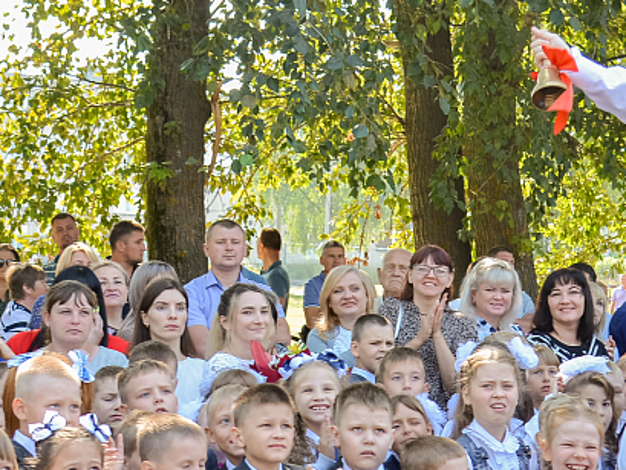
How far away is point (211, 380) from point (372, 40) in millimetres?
2161

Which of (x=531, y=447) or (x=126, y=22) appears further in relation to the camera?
(x=126, y=22)

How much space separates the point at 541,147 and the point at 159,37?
2834 mm

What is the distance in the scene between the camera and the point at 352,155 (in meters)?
7.21

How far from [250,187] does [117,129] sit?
64.2 inches

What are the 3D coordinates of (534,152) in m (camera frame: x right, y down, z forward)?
(1.39, -0.52, 8.51)

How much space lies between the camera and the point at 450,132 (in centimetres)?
848

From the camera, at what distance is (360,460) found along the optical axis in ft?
16.0

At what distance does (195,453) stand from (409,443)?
0.88 metres

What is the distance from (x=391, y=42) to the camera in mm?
7932

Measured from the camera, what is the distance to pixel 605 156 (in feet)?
31.6

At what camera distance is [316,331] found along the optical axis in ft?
24.2

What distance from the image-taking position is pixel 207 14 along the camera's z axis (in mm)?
8494

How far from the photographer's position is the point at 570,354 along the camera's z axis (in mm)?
7214

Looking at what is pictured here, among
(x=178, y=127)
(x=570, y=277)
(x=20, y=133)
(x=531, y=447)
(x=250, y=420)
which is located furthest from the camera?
(x=20, y=133)

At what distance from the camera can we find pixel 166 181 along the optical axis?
35.6 ft

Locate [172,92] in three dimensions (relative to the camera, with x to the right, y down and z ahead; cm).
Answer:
(-108, -109, 1067)

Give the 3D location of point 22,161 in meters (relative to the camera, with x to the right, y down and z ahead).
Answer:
(-2.67, -0.67, 12.88)

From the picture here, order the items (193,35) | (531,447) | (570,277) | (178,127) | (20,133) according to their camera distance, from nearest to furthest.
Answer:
(531,447) < (570,277) < (193,35) < (178,127) < (20,133)

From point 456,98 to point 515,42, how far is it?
1.96ft

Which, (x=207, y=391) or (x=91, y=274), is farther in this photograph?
(x=91, y=274)

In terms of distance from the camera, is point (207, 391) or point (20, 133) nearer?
point (207, 391)

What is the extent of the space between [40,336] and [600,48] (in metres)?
4.18
